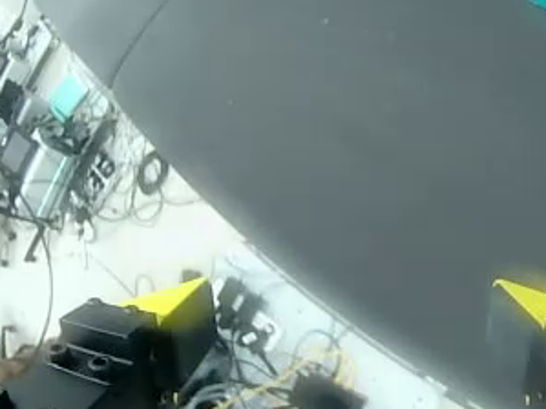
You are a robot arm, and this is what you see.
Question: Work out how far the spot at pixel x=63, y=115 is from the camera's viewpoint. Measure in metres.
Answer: approximately 1.995 metres

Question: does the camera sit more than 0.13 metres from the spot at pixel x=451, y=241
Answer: yes

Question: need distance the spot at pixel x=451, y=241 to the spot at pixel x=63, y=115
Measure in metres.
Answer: approximately 2.249 metres

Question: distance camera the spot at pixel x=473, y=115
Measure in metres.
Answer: approximately 0.330 metres

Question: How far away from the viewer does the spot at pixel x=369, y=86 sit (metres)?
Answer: approximately 0.393 metres

